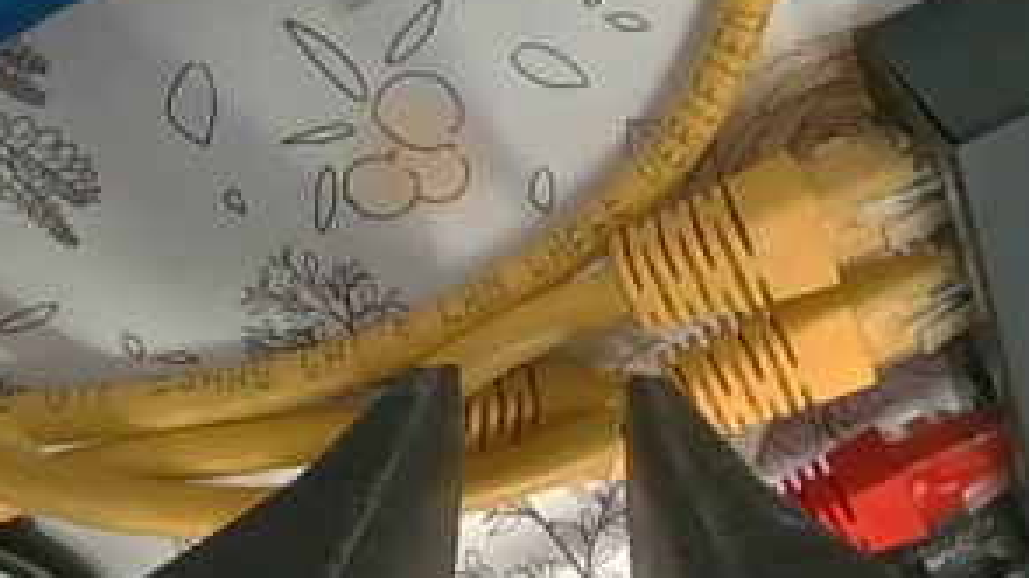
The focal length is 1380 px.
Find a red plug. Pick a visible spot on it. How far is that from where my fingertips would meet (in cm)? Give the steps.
Where the fingertips would meet: pixel (537, 407), depth ~ 14.9 cm
Red plug: pixel (883, 488), depth ~ 17.3 cm
Ahead = object depth - fingertip depth = 17.3 - 14.9 = 2.4 cm
Right of the fingertips ~ 4.4 cm
Down from the fingertips ~ 1.3 cm
Total distance = sqrt(ahead**2 + right**2 + down**2) = sqrt(2.4**2 + 4.4**2 + 1.3**2) = 5.2 cm
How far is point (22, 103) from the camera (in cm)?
13.3
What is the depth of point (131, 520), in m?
0.146
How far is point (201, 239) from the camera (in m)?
0.146
